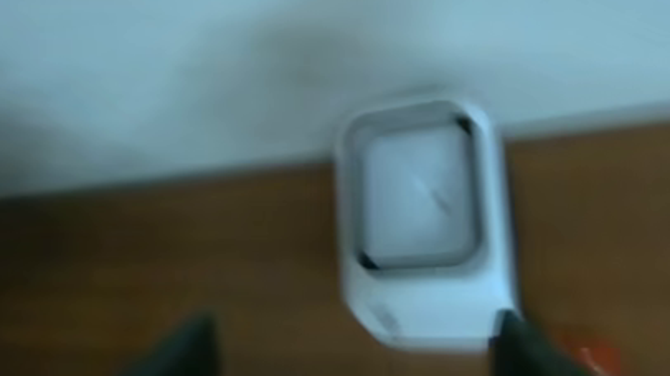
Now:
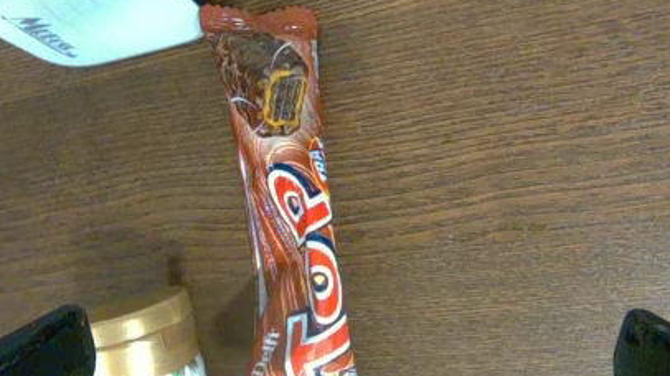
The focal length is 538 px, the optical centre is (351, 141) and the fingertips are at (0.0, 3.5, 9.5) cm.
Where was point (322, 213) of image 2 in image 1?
out of view
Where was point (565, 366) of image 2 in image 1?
out of view
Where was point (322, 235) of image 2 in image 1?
out of view
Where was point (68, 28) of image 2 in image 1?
[410, 323]
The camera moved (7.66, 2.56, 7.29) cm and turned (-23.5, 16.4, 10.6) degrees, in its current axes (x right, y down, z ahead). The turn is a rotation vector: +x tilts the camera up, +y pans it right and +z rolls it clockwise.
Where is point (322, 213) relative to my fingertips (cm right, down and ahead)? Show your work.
In image 1: out of view, so can't triangulate
Estimated depth ~ 21.6 cm
Right of the camera = (x - centre x) * depth / focal length = (322 - 351) * 21.6 / 538 = -1.2 cm
Down from the camera = (y - centre y) * depth / focal length = (213 - 141) * 21.6 / 538 = 2.9 cm
From the fingertips = (right, down, depth) - fingertips = (-1.2, 2.9, 21.6) - (0.0, 3.5, 9.5) = (-1.2, -0.6, 12.1) cm
Between the fingers? no
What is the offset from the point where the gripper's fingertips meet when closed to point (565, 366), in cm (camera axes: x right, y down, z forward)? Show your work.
In image 1: out of view, so can't triangulate
Estimated depth ~ 21.1 cm
Right of the camera = (x - centre x) * depth / focal length = (565 - 351) * 21.1 / 538 = 8.4 cm
Down from the camera = (y - centre y) * depth / focal length = (366 - 141) * 21.1 / 538 = 8.8 cm
From the fingertips = (right, down, depth) - fingertips = (8.4, 8.8, 21.1) - (0.0, 3.5, 9.5) = (8.4, 5.3, 11.6) cm
Between the fingers? no
